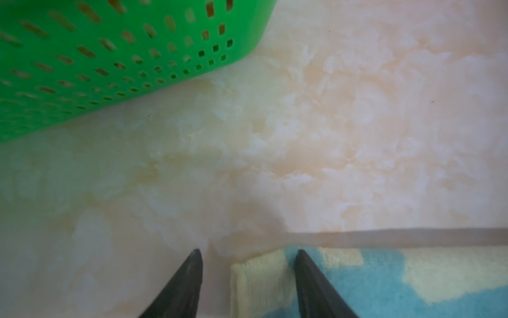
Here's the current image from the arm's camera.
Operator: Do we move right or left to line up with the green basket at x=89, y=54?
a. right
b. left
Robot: b
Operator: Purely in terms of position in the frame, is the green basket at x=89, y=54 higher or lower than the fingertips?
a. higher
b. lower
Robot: a
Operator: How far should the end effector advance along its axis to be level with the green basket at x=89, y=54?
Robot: 0.8 cm.
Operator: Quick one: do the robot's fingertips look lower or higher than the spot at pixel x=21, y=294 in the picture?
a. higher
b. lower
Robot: a
